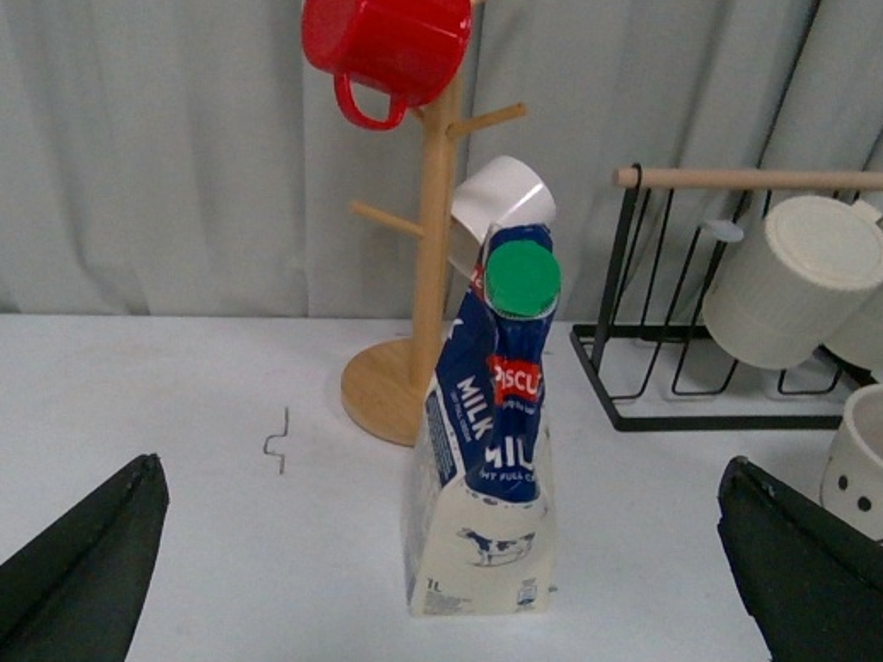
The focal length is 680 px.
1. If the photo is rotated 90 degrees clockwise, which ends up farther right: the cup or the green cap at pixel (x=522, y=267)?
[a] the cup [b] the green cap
[a]
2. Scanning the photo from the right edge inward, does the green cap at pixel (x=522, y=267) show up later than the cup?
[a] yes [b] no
[b]
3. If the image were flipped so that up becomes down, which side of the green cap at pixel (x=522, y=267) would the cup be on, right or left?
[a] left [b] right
[a]
